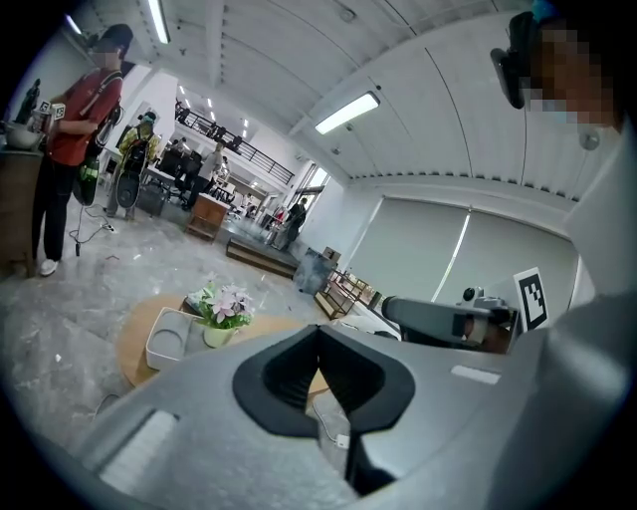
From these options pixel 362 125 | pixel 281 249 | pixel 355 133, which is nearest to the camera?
pixel 362 125

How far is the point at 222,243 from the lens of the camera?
284.2 centimetres

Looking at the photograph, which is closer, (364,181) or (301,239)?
(364,181)

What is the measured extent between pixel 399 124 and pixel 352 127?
2.580 ft

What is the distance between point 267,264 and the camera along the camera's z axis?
2.97 m

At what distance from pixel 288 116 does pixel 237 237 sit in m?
2.73

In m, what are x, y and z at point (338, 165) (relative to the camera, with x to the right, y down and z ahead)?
(0.525, -2.139, 3.417)

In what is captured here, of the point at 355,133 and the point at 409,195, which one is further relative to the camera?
the point at 409,195

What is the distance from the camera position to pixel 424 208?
2273mm

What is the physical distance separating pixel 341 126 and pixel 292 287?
9.942 ft

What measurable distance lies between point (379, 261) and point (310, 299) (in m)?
1.47

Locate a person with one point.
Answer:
(74,130)

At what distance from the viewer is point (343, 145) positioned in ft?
8.48

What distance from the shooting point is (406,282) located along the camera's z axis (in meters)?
2.13

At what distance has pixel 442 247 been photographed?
1.87 metres

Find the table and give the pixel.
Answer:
(134, 340)

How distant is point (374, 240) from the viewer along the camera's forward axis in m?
2.88

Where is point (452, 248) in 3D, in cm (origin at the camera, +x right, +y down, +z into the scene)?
(194.9, -4.6, 174.5)

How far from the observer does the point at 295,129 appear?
7.988ft
